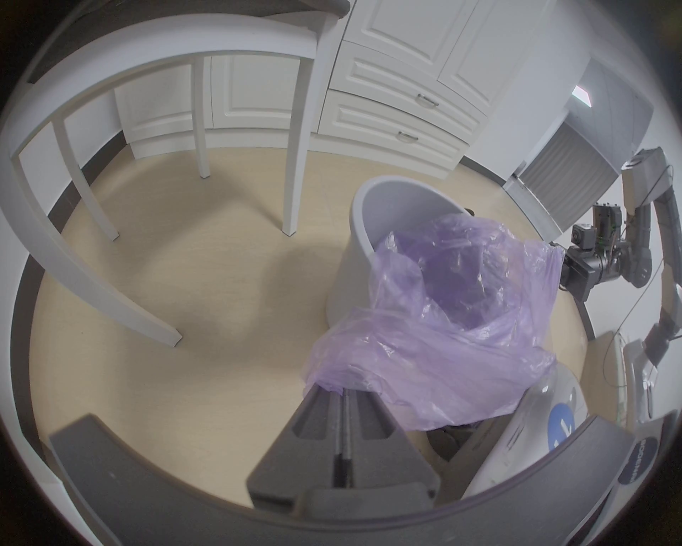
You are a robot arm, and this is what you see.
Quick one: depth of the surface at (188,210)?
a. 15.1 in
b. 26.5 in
a.
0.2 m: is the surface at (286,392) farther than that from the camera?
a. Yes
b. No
a.
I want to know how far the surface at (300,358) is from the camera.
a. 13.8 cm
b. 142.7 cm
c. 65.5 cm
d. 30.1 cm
d.
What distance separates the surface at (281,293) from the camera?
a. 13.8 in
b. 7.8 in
a.
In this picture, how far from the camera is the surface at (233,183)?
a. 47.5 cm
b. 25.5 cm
a.
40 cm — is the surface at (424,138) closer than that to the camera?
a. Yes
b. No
b.
